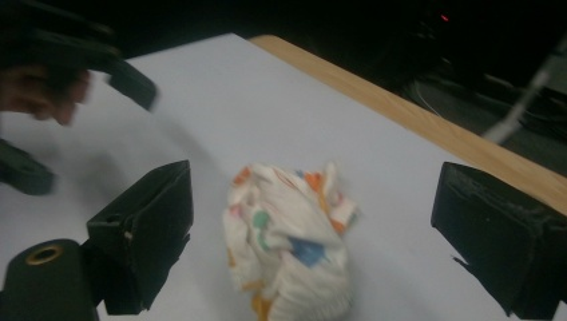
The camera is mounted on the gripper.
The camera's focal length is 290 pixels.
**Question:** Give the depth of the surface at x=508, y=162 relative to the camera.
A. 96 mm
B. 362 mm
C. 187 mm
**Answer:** B. 362 mm

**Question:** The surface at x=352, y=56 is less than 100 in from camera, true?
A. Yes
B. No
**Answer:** A. Yes

